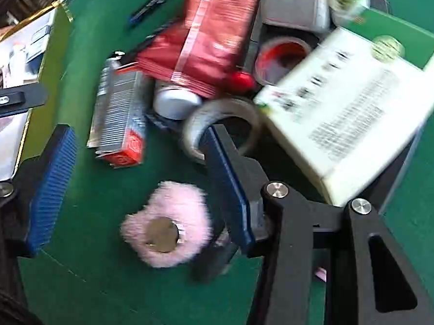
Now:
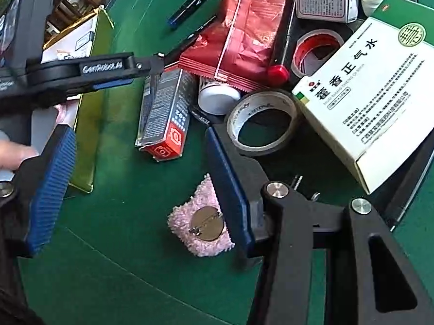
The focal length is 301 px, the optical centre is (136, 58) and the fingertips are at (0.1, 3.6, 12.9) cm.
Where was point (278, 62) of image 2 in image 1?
[240, 68]
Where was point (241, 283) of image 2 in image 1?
[203, 293]
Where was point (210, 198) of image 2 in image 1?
[165, 208]
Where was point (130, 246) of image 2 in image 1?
[88, 254]
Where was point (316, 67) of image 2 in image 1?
[280, 75]
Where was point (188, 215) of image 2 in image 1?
[142, 225]
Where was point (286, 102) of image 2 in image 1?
[248, 110]
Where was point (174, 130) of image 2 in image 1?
[132, 137]
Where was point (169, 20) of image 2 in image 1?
[130, 17]
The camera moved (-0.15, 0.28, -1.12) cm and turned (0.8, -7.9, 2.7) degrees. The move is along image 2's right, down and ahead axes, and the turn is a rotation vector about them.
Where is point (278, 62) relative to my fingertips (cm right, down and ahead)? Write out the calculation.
Match in image 1: (240, 68)
Lens distortion: too large to triangulate
Depth ≈ 19.0 cm
Right of the camera ≈ 9.7 cm
Down from the camera ≈ 0.3 cm
Offset = (right, down, depth) - fingertips = (9.7, 0.3, 19.0) - (0.1, 3.6, 12.9) = (9.6, -3.3, 6.1) cm
If I closed now, would that point be between the fingertips? no
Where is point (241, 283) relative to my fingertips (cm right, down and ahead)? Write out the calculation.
Match in image 1: (203, 293)
Lens distortion: too large to triangulate
Depth ≈ 13.5 cm
Right of the camera ≈ 6.4 cm
Down from the camera ≈ 13.6 cm
Offset = (right, down, depth) - fingertips = (6.4, 13.6, 13.5) - (0.1, 3.6, 12.9) = (6.3, 10.0, 0.6) cm
If I closed now, would that point be between the fingertips? no
